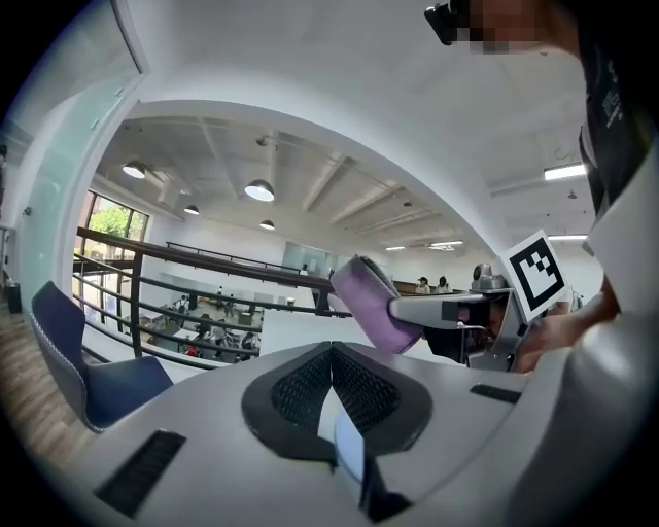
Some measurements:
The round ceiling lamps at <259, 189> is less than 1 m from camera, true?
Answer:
No.
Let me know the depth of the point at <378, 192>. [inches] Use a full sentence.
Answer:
The point at <378, 192> sits 171.3 in from the camera.
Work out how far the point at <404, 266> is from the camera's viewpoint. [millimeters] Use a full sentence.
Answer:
The point at <404, 266> appears at a camera distance of 6652 mm.
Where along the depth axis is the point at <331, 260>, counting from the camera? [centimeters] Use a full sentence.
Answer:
The point at <331, 260> is at a depth of 718.1 cm.
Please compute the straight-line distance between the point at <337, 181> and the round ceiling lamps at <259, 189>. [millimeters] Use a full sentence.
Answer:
The distance from the point at <337, 181> to the round ceiling lamps at <259, 189> is 2755 mm.
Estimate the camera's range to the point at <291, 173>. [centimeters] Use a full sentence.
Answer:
In this image, the depth of the point at <291, 173> is roughly 411.9 cm.
